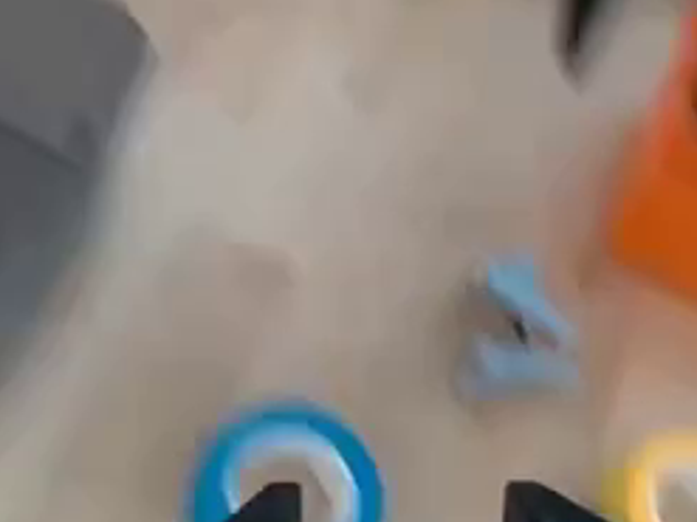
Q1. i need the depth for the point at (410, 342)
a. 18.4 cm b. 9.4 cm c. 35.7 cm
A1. c. 35.7 cm

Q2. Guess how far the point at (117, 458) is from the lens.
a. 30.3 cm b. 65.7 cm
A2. a. 30.3 cm

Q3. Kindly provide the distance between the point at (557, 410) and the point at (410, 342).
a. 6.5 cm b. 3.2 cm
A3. a. 6.5 cm

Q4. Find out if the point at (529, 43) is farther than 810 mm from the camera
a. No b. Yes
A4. a. No

